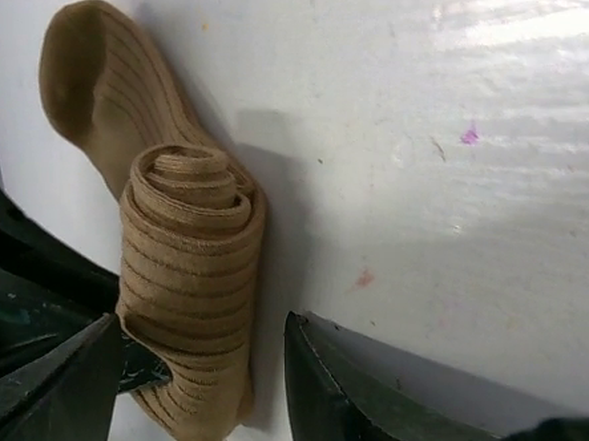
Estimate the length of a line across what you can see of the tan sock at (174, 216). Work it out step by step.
Physical span ≈ 15.3 cm
Edge pixels: (107, 4), (239, 421)
Span in pixels = √((239 - 107)² + (421 - 4)²) = 437 px
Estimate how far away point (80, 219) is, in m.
0.343
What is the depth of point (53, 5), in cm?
29.3
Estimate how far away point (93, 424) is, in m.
0.118
